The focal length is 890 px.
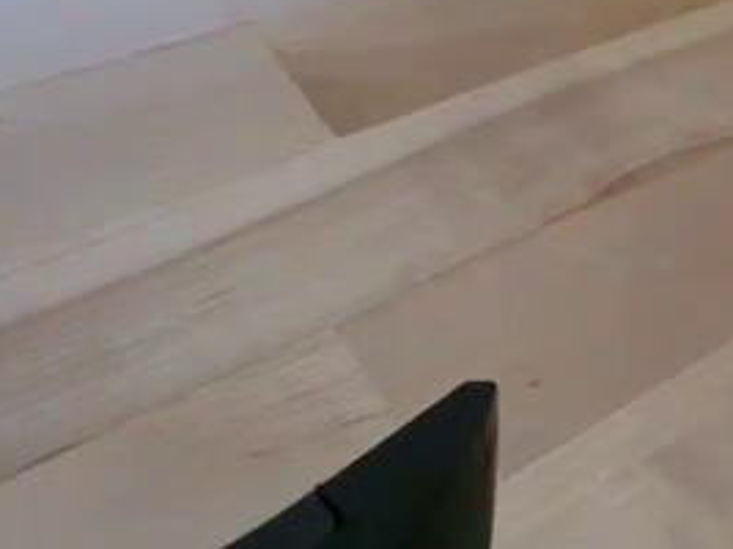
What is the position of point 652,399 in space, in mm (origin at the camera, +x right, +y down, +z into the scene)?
(59, 26, 177)

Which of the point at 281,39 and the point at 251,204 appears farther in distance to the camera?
the point at 281,39

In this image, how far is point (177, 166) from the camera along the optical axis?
0.679 ft

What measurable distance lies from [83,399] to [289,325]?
0.127 ft

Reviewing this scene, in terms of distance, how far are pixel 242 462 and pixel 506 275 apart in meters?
0.067

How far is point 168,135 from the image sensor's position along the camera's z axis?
212 millimetres

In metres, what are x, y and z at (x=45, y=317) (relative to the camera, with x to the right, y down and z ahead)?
(-0.059, 0.008, 0.184)

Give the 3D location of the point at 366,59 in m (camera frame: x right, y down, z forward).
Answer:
(0.001, -0.055, 0.230)

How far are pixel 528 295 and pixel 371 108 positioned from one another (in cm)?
6.3

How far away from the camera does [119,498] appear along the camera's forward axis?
0.539 ft

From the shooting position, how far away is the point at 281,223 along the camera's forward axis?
199 millimetres

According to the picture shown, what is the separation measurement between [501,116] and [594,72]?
0.033 meters

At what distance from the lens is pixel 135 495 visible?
16.5 centimetres

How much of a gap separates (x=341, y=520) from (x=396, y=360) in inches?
4.34

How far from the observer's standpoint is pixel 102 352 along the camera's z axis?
0.591 ft

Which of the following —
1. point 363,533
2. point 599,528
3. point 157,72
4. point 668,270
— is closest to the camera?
point 363,533

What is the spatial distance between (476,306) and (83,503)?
0.267 feet

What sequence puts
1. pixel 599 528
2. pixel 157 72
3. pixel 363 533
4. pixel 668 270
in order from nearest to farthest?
1. pixel 363 533
2. pixel 599 528
3. pixel 668 270
4. pixel 157 72

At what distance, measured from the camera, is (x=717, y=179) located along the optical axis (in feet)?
0.698

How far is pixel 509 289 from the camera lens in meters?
0.191

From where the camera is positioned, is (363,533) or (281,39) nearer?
(363,533)

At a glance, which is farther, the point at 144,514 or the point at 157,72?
the point at 157,72

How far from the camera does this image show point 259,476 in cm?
16.7
